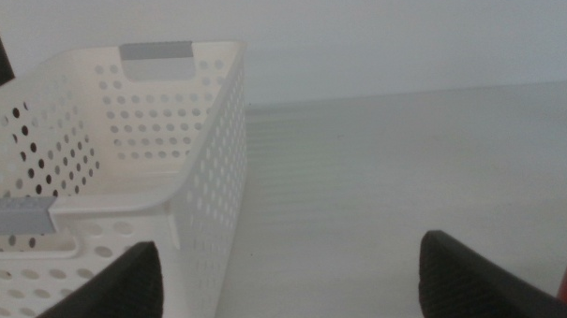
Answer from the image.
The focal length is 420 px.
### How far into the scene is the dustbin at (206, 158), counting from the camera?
about 25.7 cm

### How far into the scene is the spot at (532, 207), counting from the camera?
about 39.5 cm

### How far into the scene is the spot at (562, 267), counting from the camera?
about 32.5 cm

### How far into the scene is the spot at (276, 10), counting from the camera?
about 58.3 cm

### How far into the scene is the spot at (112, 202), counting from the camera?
about 19.1 cm

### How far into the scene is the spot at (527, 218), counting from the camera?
about 38.2 cm

